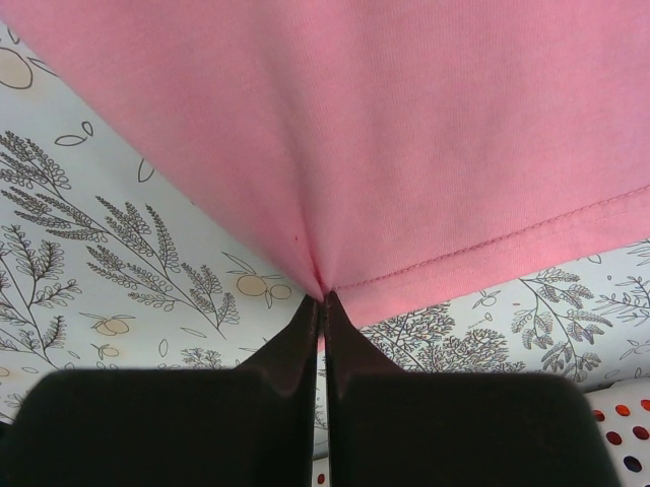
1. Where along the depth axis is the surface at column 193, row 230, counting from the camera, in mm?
125 mm.
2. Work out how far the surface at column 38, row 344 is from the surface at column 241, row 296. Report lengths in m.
0.09 m.
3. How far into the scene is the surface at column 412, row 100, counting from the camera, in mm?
101 mm.
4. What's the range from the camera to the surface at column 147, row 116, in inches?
4 in.
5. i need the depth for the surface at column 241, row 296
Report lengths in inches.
6 in.
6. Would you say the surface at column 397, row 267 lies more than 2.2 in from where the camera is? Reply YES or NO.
YES.
